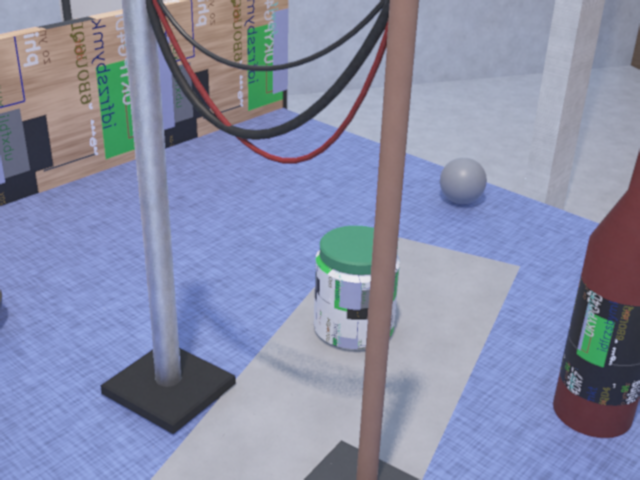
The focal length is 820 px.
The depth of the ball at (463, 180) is 1138 mm.
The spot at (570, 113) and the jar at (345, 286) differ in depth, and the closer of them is the jar at (345, 286).
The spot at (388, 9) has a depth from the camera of 498 mm.
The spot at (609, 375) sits 733 mm from the camera.
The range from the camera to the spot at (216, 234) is 1083 mm.
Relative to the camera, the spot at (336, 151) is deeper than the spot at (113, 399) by 541 mm.
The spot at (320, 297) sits 860 mm from the camera.
